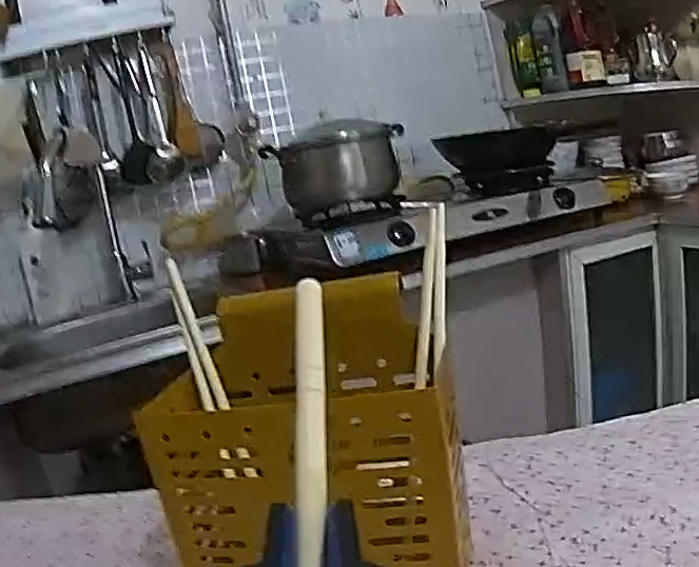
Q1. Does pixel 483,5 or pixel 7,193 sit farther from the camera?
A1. pixel 483,5

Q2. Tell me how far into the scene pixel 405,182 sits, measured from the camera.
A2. 5.6 feet

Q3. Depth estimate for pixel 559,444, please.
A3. 1.5 feet

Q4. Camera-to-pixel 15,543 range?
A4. 1.4 feet

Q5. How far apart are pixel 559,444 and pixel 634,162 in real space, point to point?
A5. 5.6 feet

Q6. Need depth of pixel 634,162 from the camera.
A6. 6.2 feet

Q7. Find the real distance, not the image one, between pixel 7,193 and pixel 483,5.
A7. 4.7 feet

